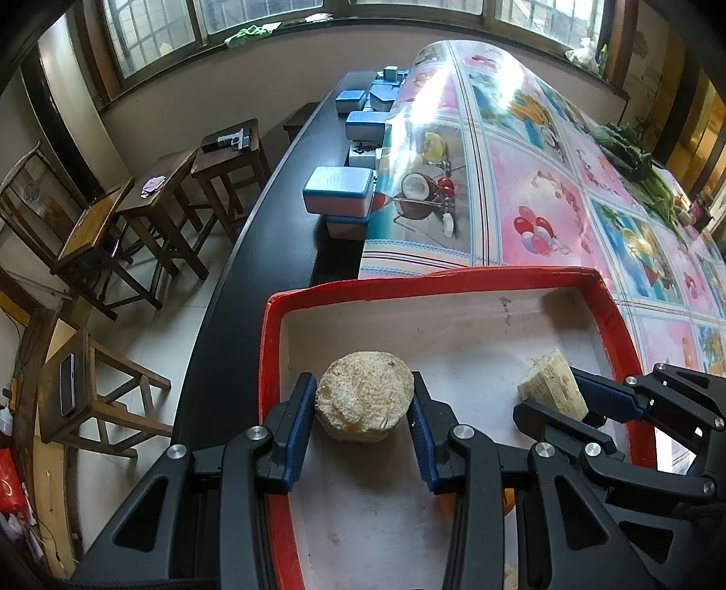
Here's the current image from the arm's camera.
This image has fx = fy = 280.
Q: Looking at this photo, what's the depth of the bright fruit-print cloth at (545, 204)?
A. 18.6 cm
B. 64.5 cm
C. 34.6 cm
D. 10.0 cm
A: A
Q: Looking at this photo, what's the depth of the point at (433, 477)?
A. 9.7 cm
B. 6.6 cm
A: B
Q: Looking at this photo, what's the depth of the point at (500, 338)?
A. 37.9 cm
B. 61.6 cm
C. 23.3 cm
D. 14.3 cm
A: D
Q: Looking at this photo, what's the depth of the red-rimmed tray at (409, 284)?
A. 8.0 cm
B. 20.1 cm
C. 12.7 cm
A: C
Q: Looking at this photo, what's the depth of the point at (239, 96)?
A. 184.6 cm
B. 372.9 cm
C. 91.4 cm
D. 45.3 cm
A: C
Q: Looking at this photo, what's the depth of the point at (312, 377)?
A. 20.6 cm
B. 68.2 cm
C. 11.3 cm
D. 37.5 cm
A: C
